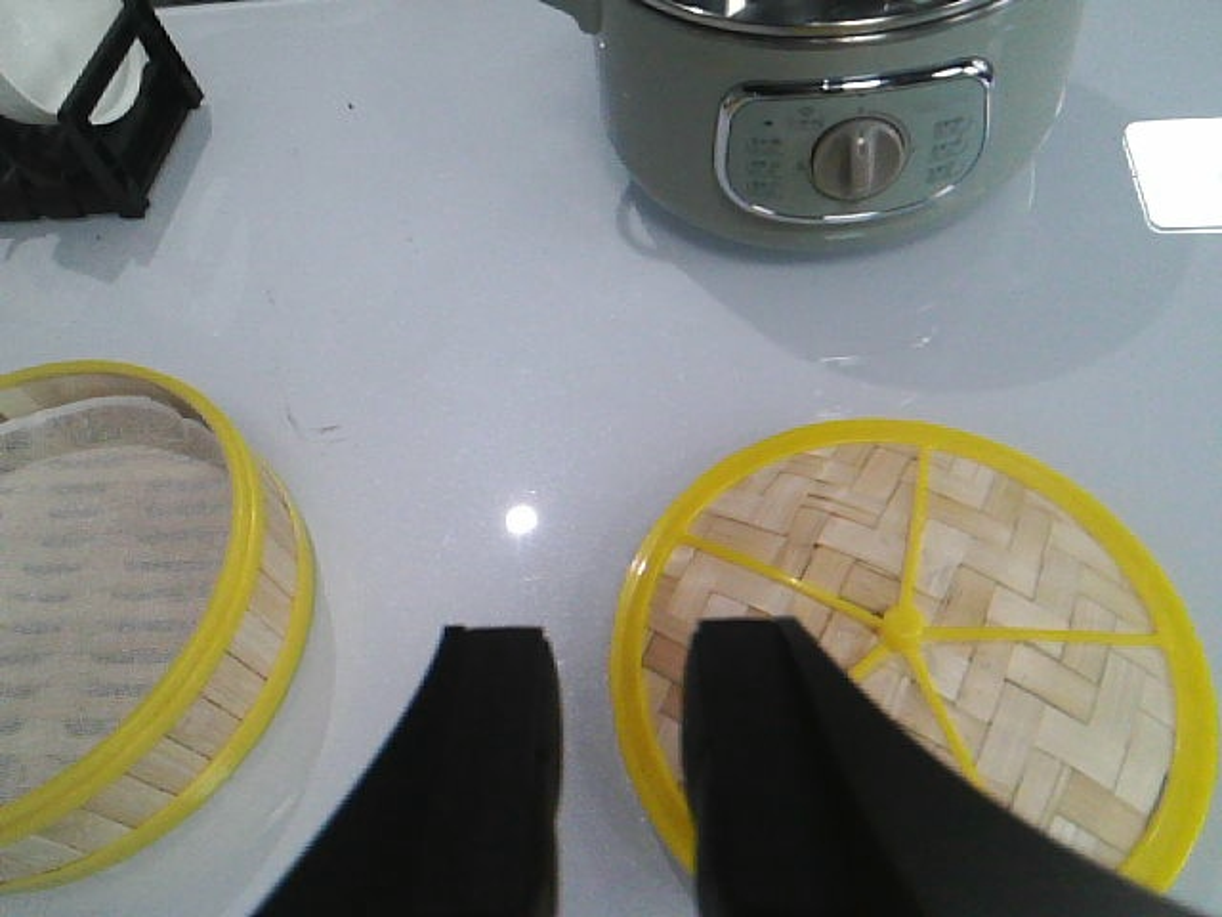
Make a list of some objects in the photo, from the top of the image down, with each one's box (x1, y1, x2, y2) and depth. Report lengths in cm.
- black rack: [0, 0, 202, 222]; 58.6 cm
- round woven bamboo basket: [0, 361, 313, 890]; 41.2 cm
- round woven bamboo basket: [611, 420, 1218, 888]; 34.9 cm

